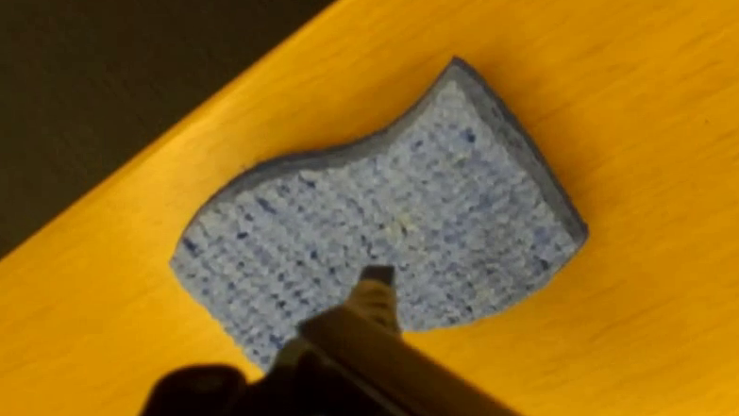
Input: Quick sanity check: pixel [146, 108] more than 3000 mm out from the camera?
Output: No
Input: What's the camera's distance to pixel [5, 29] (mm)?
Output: 1378 mm
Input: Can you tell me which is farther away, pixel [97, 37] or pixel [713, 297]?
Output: Pixel [97, 37]
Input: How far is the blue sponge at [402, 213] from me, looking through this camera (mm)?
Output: 200 mm
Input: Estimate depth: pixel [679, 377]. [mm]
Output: 221 mm
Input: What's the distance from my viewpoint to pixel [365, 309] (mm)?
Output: 134 mm
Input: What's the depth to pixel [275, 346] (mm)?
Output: 229 mm
